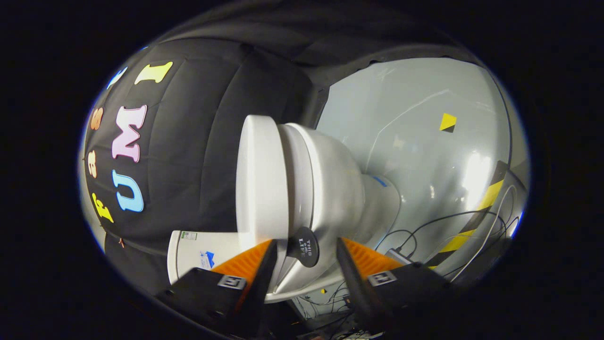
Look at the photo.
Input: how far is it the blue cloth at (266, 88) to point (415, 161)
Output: Can't see any blue cloth.
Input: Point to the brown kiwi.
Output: No brown kiwi visible.
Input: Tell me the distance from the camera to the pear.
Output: Pear not visible.
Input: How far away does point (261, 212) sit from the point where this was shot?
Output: 13.4 cm.
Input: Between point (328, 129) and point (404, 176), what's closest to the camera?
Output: Point (404, 176).
